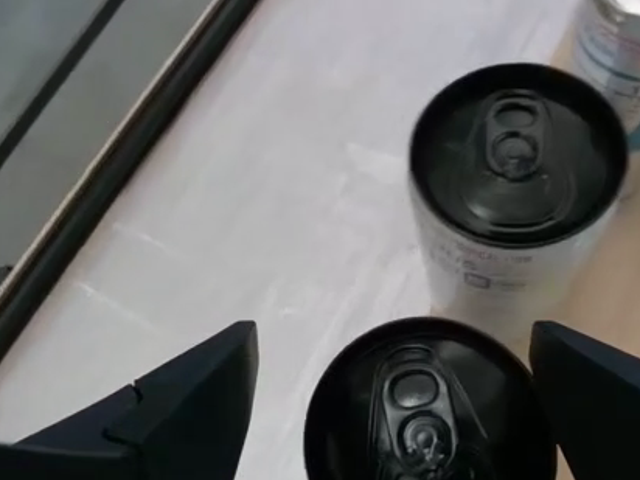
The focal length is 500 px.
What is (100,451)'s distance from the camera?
0.185ft

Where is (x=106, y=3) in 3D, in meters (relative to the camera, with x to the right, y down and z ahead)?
(-0.665, -0.737, 1.623)

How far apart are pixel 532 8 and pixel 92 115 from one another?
1.34 metres

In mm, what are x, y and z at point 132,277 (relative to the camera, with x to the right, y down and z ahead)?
(-147, 30, 403)

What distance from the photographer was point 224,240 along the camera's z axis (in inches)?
15.71

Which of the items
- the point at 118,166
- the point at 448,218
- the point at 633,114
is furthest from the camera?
the point at 118,166

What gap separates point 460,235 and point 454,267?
0.02m

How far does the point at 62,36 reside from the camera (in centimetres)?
161.3

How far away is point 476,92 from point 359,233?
9.59 inches

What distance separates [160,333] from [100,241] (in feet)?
0.33

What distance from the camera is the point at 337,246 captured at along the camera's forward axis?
1.234 feet

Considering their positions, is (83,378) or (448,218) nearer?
(448,218)

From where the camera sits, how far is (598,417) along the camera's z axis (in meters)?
0.08

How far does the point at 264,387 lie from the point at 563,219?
0.863ft

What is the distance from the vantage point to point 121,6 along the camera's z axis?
1607mm

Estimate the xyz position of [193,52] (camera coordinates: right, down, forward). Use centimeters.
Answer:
(-10.9, -16.2, 44.5)

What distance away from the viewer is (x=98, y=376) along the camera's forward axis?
373mm

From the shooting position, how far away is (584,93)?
127 millimetres

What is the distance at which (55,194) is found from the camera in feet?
4.53

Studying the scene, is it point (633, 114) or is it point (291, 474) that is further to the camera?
point (291, 474)

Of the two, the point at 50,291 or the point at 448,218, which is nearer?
the point at 448,218

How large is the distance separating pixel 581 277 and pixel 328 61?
0.926ft

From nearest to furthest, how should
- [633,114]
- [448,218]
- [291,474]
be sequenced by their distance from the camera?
[448,218]
[633,114]
[291,474]
